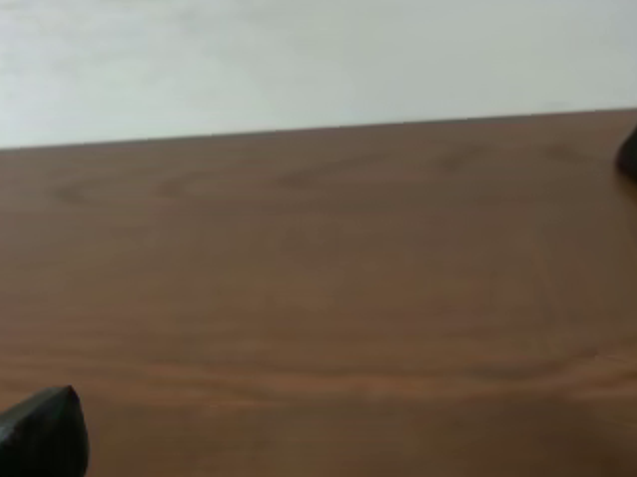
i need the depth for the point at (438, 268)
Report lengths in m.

0.413

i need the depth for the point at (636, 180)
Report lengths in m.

0.463

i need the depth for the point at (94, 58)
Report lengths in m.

0.629

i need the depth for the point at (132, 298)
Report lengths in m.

0.440

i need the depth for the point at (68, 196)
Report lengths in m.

0.581

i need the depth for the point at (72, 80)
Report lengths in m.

0.645

